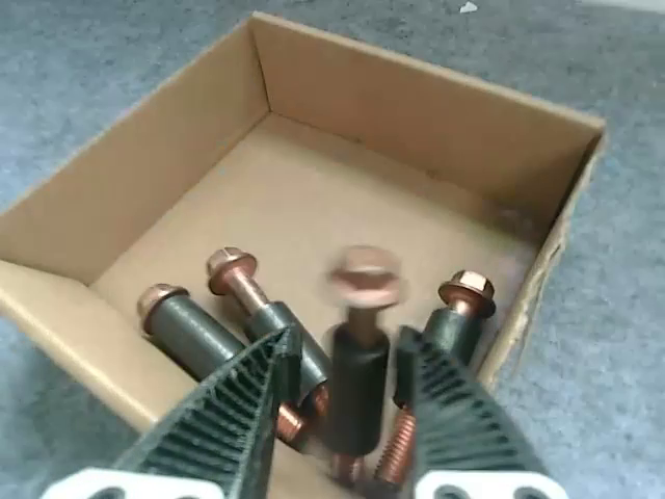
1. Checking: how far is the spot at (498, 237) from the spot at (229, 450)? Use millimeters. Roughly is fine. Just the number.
143
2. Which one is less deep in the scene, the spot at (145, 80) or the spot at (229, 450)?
spot at (229, 450)
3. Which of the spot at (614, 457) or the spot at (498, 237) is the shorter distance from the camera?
spot at (614, 457)
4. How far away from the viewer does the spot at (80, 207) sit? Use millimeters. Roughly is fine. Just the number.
174
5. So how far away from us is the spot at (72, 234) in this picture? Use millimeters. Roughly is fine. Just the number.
176
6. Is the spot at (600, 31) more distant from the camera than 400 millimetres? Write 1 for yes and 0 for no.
0
